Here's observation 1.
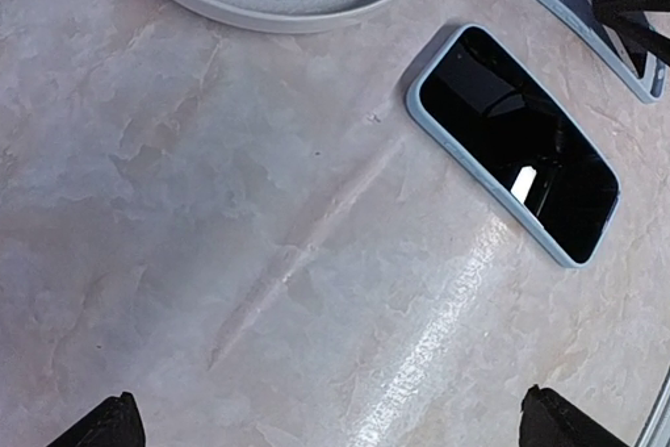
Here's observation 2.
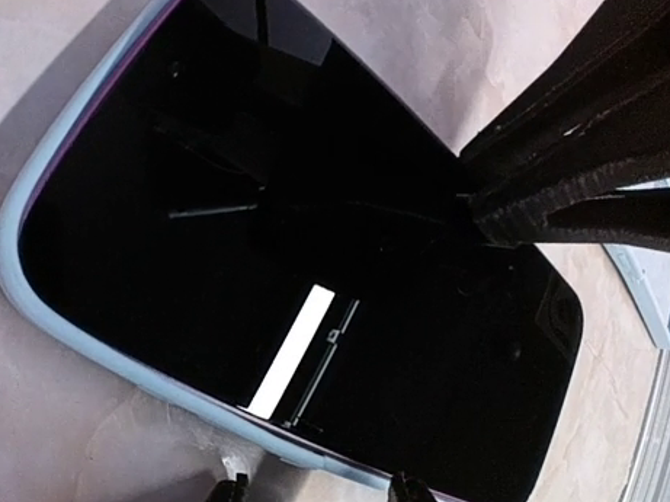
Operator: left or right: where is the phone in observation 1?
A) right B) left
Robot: A
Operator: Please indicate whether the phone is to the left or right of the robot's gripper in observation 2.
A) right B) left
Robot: B
